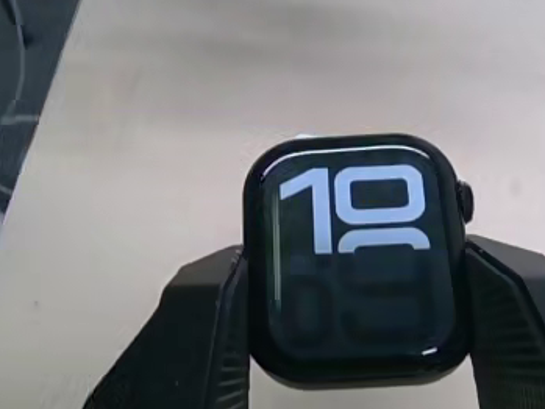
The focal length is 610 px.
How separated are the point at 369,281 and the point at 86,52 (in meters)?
0.179

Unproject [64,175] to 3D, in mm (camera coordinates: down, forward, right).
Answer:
(-9, 197, -67)

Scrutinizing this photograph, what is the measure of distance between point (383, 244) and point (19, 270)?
4.79 inches

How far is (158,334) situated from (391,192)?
0.150ft

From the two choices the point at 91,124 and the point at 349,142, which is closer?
the point at 349,142

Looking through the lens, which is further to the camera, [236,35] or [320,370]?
[236,35]

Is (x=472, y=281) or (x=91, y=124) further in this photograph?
(x=91, y=124)

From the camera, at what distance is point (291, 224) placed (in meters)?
0.099

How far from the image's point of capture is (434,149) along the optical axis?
0.339 feet

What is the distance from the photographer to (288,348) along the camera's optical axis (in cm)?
8.9

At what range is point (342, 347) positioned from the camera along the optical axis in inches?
3.47

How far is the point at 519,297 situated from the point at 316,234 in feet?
0.110

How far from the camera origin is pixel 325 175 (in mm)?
102

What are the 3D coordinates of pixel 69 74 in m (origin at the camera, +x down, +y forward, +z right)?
(-0.048, 0.225, -0.075)

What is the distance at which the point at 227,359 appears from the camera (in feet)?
0.229

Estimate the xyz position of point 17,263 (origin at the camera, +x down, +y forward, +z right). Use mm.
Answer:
(17, 178, -73)

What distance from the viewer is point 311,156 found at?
0.104m

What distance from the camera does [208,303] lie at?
78mm

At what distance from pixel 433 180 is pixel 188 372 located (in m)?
0.054

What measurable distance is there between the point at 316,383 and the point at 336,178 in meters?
0.033

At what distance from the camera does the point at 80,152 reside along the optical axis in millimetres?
203
